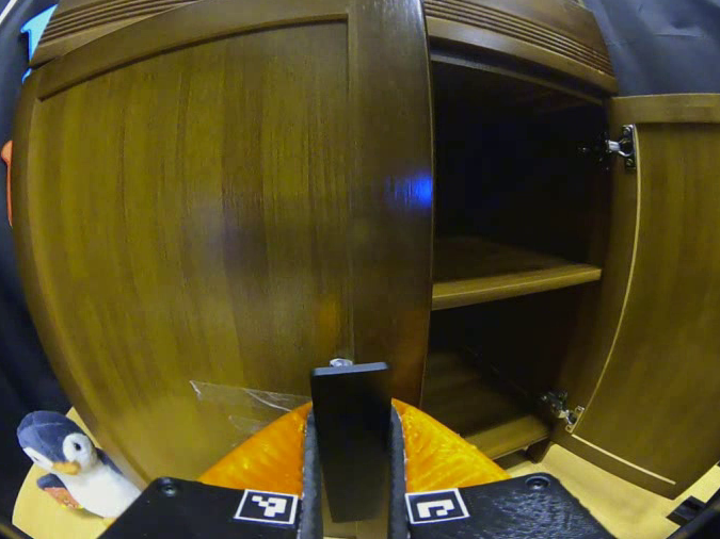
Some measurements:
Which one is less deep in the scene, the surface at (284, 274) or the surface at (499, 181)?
the surface at (284, 274)

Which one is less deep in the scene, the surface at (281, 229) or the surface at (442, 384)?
the surface at (281, 229)

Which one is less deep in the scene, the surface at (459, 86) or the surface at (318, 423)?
the surface at (318, 423)

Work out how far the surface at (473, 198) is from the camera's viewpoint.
around 0.556 m

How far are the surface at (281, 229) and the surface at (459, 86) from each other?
around 0.263 m

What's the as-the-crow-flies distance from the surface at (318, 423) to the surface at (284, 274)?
around 0.075 m

